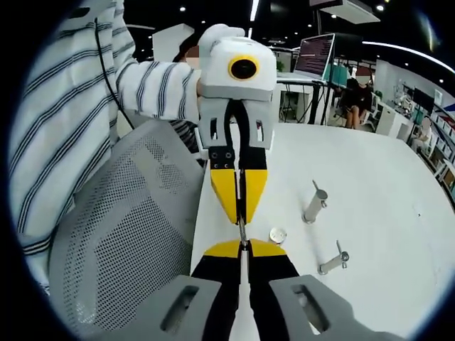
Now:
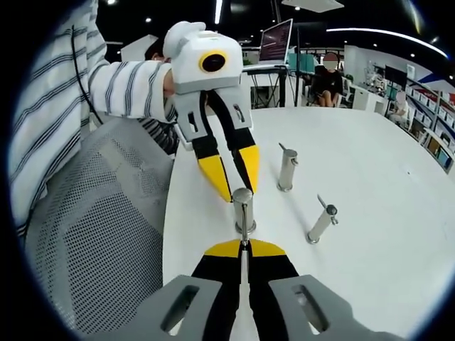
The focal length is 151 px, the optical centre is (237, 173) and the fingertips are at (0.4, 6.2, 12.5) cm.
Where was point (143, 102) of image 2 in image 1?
[177, 105]
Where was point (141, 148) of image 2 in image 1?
[173, 154]
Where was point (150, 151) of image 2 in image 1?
[182, 158]
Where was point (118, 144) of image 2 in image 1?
[150, 150]
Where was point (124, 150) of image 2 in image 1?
[156, 156]
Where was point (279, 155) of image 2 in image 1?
[311, 194]
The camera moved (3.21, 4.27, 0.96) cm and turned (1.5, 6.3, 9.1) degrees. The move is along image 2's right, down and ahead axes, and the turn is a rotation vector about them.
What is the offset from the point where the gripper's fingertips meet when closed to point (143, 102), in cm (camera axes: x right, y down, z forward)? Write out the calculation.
Match in image 1: (177, 105)
Lens distortion: too large to triangulate
Depth by eye ≈ 19.0 cm
Right of the camera ≈ -15.2 cm
Down from the camera ≈ -11.5 cm
From the fingertips = (right, down, depth) − fingertips = (-15.2, -11.5, 19.0) − (0.4, 6.2, 12.5) = (-15.6, -17.7, 6.5) cm
Between the fingers? no
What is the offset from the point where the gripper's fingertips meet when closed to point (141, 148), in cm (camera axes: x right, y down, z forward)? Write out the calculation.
Match in image 1: (173, 154)
Lens distortion: too large to triangulate
Depth by eye ≈ 24.5 cm
Right of the camera ≈ -18.6 cm
Down from the camera ≈ -4.9 cm
From the fingertips = (right, down, depth) − fingertips = (-18.6, -4.9, 24.5) − (0.4, 6.2, 12.5) = (-19.0, -11.1, 12.0) cm
Between the fingers? no
